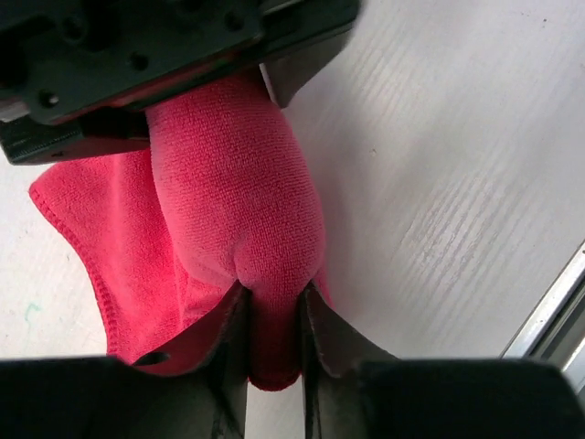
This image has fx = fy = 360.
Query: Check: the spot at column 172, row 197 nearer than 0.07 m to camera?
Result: Nope
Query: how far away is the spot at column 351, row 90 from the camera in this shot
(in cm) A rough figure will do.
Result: 17
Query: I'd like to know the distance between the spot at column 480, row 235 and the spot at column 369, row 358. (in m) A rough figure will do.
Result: 0.11
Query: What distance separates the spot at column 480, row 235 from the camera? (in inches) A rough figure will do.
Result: 6
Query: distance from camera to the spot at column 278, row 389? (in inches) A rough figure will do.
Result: 5
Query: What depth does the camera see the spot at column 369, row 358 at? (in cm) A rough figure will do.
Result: 7
